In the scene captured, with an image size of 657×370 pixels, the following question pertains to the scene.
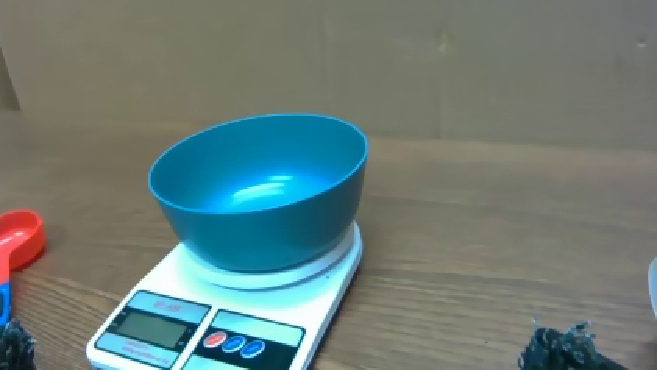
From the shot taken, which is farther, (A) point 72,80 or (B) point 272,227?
(A) point 72,80

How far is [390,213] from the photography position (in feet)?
1.621

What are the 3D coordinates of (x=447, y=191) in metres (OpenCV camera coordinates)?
(0.117, 0.006, 0.522)

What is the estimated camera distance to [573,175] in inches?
20.78

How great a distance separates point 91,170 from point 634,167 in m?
0.633

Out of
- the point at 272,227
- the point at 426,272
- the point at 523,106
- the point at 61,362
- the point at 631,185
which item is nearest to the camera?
the point at 272,227

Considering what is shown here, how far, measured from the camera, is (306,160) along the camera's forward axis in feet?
1.491

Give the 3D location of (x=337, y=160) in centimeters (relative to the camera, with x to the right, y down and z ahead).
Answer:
(0.7, -2.1, 43.2)

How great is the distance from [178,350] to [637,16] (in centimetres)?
51.9

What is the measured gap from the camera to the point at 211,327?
344mm

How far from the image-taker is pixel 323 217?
343mm

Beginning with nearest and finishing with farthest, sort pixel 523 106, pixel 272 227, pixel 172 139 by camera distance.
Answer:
pixel 272 227, pixel 523 106, pixel 172 139

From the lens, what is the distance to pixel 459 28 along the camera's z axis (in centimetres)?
58.2

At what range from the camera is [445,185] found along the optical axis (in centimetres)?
53.3

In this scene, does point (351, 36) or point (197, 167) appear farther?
point (351, 36)

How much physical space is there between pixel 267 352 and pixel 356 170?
0.430ft

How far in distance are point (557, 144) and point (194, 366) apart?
470 millimetres

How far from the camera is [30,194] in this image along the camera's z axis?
1.981ft

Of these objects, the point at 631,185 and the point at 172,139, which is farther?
the point at 172,139

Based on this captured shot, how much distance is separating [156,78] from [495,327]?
0.629m

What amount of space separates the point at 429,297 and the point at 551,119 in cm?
31.1

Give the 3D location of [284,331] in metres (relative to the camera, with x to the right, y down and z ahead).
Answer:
(-0.029, 0.096, 0.333)

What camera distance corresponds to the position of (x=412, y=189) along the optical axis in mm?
531
